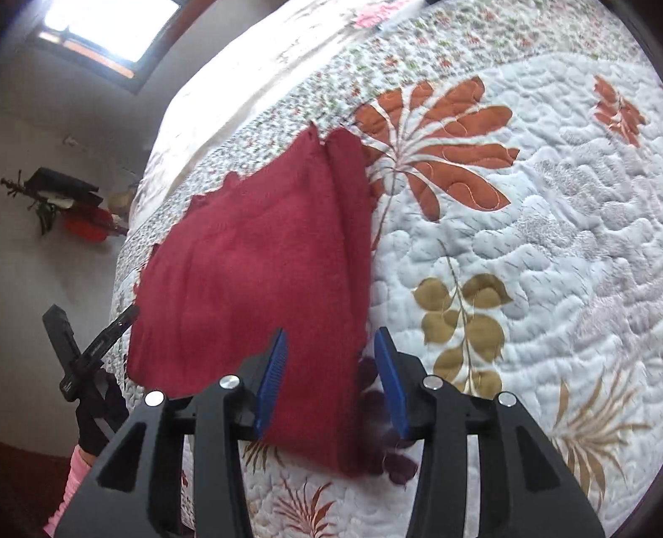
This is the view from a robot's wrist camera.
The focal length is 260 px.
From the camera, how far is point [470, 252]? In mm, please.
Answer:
~131 mm
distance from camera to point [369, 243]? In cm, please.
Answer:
~16.8 cm
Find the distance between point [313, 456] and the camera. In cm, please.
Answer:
~14.5 cm
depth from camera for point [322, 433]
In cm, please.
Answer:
~14.2 cm
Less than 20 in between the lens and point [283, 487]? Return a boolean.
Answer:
true
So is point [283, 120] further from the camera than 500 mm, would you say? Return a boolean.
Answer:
false
